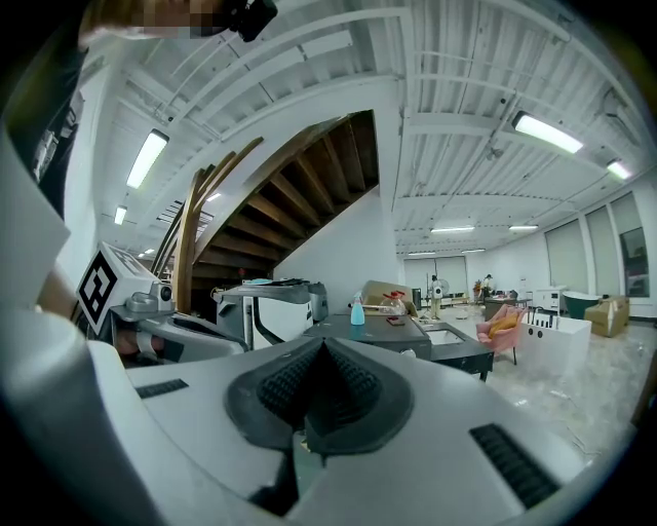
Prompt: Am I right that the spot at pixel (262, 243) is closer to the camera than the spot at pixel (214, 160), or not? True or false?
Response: False

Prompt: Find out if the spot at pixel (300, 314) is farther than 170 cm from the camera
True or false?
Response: False

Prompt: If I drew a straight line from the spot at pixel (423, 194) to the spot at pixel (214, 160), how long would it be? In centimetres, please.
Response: 329 cm

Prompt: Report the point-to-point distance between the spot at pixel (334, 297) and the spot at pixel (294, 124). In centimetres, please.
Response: 207 cm

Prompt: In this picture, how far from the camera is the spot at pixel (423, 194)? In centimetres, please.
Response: 252 cm

